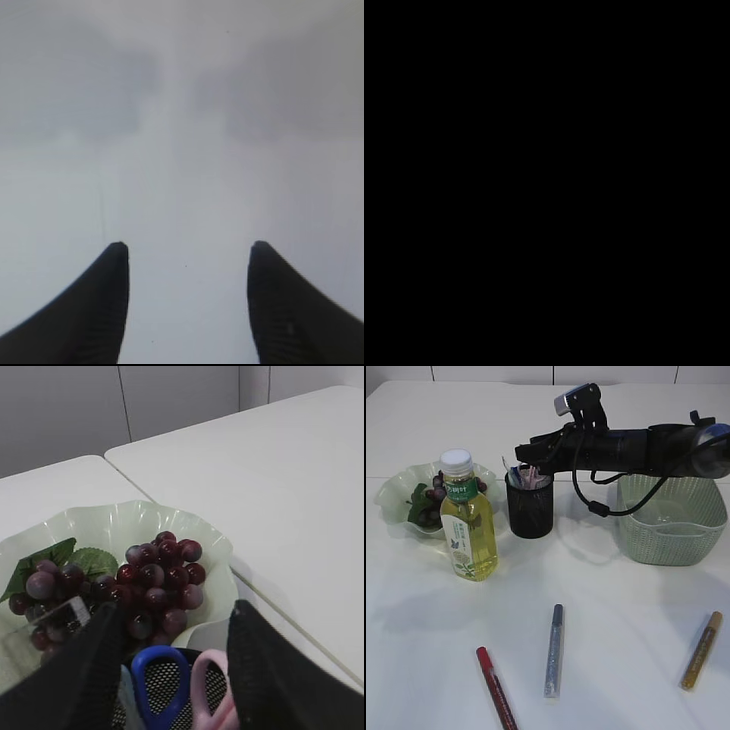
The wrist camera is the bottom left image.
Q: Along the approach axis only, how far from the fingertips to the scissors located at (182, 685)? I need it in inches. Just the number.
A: 0.8
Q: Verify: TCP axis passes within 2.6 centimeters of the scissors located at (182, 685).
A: No.
